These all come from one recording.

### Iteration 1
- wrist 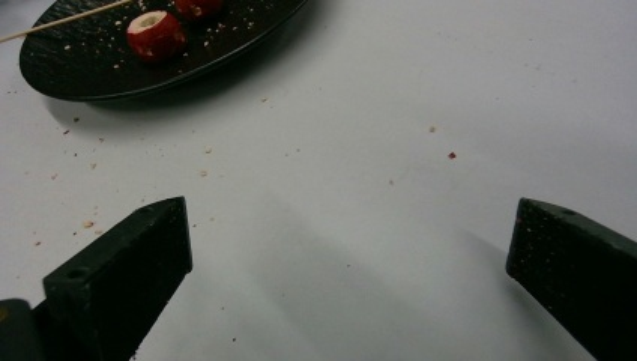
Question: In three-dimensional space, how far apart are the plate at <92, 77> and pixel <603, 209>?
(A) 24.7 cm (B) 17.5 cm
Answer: (A)

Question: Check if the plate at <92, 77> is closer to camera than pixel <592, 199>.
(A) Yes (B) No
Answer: (B)

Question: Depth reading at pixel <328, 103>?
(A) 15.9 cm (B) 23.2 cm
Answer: (A)

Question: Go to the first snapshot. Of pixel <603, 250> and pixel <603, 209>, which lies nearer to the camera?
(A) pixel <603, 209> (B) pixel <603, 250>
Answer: (B)


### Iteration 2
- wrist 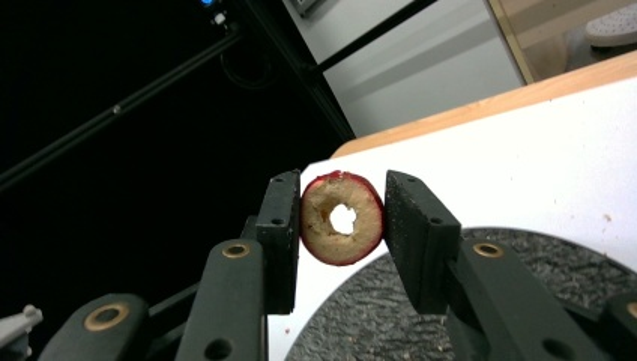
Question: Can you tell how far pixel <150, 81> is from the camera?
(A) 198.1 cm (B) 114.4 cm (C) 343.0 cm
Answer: (B)

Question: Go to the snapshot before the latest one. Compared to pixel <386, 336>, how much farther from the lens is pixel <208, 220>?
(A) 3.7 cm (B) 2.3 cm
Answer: (A)

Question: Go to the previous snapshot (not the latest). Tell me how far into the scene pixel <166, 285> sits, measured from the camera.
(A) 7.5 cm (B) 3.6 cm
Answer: (A)

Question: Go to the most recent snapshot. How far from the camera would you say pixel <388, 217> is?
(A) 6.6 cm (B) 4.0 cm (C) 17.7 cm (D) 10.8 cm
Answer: (D)

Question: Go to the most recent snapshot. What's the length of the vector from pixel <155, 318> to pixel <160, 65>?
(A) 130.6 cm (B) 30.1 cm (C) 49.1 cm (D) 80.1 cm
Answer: (A)

